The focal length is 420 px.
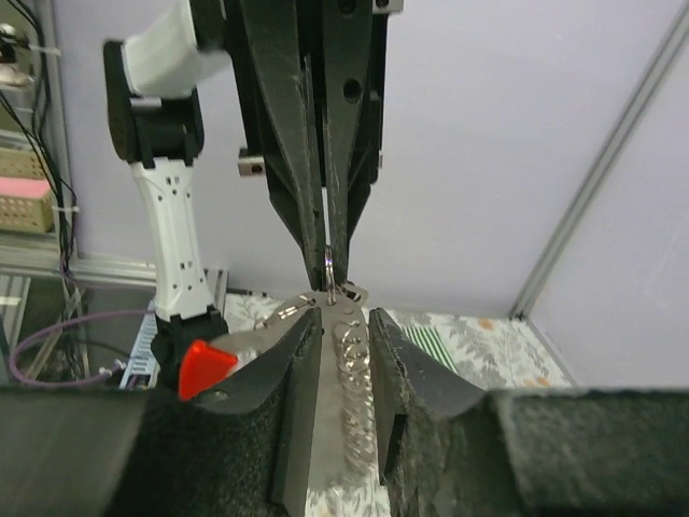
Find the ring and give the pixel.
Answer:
[327,263]

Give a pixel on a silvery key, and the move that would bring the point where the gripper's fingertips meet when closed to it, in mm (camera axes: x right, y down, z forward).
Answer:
[350,360], offset (2, 21, 21)

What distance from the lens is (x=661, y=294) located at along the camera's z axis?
732 mm

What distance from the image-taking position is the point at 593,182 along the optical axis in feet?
2.90

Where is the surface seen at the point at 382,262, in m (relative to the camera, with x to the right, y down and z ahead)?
(0.076, -0.002, 0.939)

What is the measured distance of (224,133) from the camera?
73.4cm

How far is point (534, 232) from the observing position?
96.0 cm

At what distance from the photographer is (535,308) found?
1040 mm

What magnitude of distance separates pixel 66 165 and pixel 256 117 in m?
0.67

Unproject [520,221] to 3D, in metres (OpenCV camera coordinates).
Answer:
(0.384, -0.094, 0.937)

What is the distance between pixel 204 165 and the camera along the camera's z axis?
2.492 feet

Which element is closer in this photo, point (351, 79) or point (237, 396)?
point (237, 396)

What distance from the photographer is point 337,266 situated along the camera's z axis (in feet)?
0.57

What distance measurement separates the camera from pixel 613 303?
0.83 metres

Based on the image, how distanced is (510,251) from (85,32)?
906 mm

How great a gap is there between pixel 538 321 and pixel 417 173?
1.619ft

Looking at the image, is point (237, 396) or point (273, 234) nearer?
point (237, 396)

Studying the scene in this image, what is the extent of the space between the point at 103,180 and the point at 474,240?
2.469ft

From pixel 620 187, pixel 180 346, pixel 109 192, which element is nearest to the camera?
pixel 180 346
